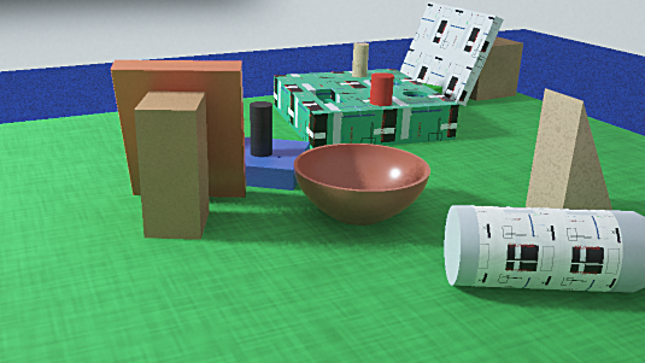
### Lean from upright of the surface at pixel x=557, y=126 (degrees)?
0

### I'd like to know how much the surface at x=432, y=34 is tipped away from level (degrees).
67

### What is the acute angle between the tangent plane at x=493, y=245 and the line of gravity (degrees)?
28

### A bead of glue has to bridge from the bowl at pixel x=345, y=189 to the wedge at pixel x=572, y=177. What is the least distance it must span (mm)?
114

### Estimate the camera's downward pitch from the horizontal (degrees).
22

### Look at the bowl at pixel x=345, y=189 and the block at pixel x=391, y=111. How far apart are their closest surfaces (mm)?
131

